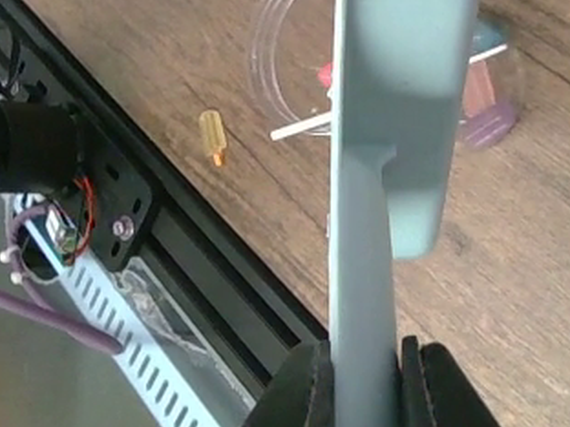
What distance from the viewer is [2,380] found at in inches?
23.48

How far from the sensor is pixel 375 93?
0.117 m

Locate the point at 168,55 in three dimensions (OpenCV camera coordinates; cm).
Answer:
(-7.6, -10.5, 47.3)

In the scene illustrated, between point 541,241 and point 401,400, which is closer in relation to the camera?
point 401,400

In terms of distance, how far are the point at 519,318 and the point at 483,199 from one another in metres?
0.056

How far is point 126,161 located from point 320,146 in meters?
0.153

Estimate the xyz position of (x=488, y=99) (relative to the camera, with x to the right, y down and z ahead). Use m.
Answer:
(0.093, -0.052, 0.316)

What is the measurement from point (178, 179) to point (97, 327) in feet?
0.413

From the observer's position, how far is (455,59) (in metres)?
0.114

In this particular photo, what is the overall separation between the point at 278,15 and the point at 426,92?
0.308 metres

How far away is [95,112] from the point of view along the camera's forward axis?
51.4cm

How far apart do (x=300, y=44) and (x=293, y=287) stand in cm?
13.7

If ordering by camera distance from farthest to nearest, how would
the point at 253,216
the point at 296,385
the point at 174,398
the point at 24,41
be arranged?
1. the point at 24,41
2. the point at 174,398
3. the point at 253,216
4. the point at 296,385

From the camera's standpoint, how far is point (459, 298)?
0.340m

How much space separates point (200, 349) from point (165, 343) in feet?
0.103

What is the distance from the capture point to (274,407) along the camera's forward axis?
7.7cm

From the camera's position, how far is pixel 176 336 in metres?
0.466

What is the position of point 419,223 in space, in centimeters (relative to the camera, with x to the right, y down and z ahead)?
(2.7, 0.2, 14.4)

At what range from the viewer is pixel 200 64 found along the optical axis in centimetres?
45.3

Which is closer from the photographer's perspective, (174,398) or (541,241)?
(541,241)

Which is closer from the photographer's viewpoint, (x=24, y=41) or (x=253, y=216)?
(x=253, y=216)

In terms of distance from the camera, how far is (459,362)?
34.1 cm

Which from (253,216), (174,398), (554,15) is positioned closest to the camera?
(554,15)
